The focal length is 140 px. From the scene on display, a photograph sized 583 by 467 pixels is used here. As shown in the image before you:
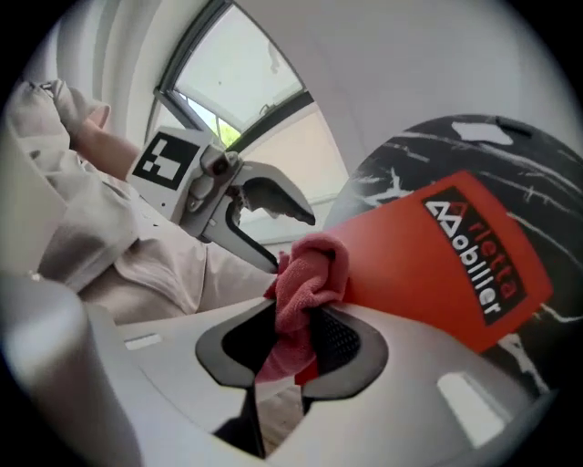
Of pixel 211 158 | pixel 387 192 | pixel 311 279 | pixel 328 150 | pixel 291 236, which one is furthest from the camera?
pixel 291 236

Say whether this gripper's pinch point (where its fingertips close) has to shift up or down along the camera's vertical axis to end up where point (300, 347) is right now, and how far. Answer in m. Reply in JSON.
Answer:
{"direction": "down", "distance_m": 0.036}

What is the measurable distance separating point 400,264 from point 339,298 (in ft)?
0.222

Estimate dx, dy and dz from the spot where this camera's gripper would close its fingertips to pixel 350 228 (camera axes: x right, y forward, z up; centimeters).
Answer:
(7.8, 5.3, 5.4)

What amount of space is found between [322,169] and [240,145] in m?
0.668

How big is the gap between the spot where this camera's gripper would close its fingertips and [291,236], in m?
1.163

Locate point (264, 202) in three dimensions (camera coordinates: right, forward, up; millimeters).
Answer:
(-37, 185, 36)

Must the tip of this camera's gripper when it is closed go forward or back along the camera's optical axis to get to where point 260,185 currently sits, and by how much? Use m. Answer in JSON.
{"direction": "forward", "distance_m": 0.057}

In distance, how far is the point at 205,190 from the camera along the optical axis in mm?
123

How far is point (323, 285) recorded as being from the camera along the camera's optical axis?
9.5 cm

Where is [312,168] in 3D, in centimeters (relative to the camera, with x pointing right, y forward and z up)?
(17.1, 104.1, 48.9)

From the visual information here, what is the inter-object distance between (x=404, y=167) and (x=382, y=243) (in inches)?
7.47

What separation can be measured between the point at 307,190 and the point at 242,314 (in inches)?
49.89

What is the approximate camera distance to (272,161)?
107.3cm

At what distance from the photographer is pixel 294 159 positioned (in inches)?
39.68

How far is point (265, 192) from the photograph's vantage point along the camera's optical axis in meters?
0.172

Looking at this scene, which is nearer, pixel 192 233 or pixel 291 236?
pixel 192 233

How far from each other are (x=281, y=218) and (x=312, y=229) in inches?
19.13

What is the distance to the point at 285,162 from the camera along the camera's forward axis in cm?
105.8

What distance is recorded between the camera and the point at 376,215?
148 mm

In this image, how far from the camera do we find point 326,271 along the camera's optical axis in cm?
9.5

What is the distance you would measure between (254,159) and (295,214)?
1131 mm

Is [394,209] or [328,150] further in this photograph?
[328,150]

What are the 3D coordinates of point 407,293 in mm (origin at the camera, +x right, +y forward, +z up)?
(97, 89, -53)

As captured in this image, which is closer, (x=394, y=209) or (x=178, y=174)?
(x=178, y=174)

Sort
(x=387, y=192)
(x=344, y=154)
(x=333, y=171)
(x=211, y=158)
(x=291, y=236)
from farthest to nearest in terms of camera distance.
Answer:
(x=291, y=236), (x=333, y=171), (x=344, y=154), (x=387, y=192), (x=211, y=158)

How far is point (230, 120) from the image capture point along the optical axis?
1.058 metres
